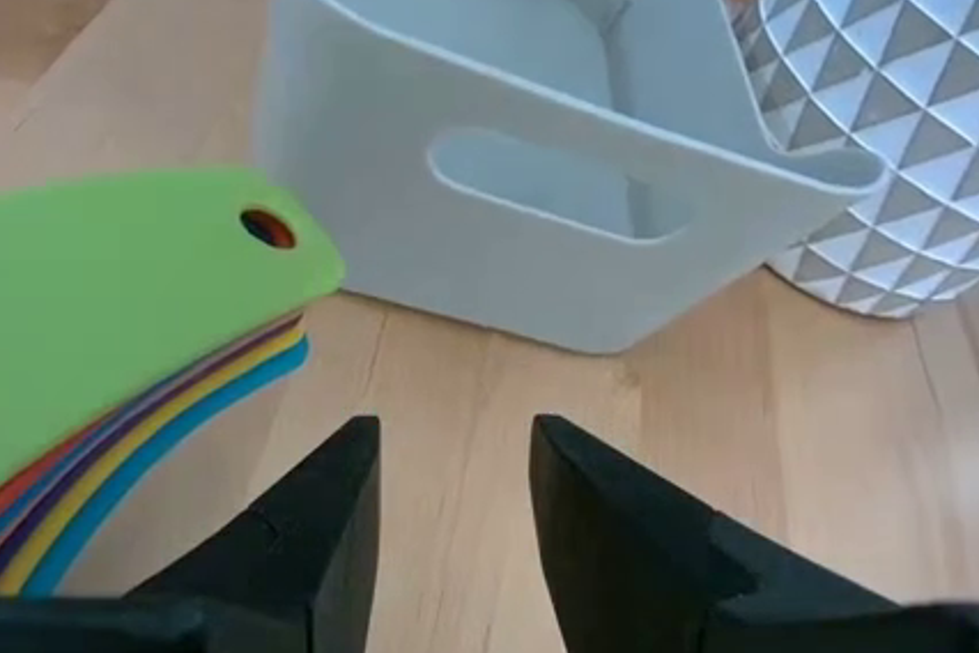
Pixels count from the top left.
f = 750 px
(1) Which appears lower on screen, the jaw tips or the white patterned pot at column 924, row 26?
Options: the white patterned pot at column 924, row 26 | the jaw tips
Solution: the jaw tips
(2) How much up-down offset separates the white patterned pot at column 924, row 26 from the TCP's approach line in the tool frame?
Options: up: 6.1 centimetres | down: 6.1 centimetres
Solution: up: 6.1 centimetres
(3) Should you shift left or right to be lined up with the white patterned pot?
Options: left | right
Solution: right
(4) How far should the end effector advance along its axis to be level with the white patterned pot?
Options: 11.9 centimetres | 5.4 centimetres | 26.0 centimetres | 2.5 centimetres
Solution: 11.9 centimetres
